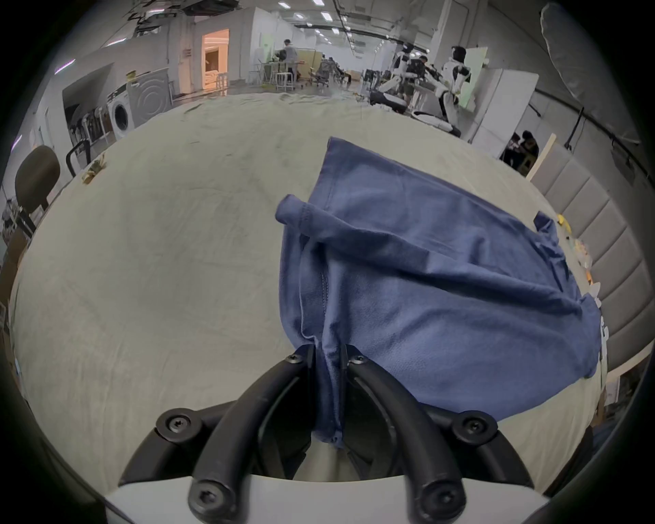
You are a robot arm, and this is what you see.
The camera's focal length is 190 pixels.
the surface at column 315, row 146 distance from the surface at column 284, row 93: 591 millimeters
true distance the surface at column 220, row 170 to the surface at column 216, row 199: 54 millimeters
depth order the surface at column 315, row 146 vs the surface at column 475, row 149 - farther: the surface at column 475, row 149
the surface at column 203, row 368 camera depth: 82 millimeters
farther item, the surface at column 220, row 170 vs the surface at column 284, row 93: the surface at column 284, row 93
the surface at column 405, row 227 camera distance: 166 millimeters
straight-line distance the surface at column 475, row 149 to the surface at column 203, row 368: 984 millimeters
